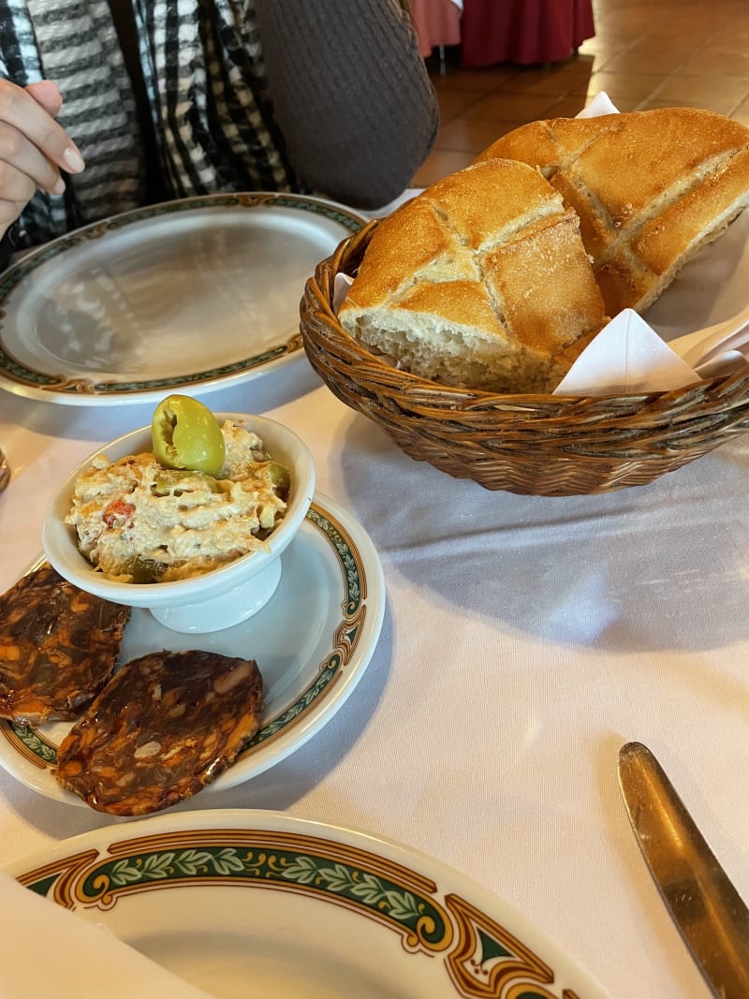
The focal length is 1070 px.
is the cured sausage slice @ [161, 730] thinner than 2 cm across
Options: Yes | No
No
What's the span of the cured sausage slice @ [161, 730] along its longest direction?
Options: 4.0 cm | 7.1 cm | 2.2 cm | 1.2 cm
7.1 cm
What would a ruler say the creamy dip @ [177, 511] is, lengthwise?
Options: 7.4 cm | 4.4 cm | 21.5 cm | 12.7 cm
7.4 cm
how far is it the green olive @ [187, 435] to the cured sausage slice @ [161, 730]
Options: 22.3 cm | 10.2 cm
10.2 cm
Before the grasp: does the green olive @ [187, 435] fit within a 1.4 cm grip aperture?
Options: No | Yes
No
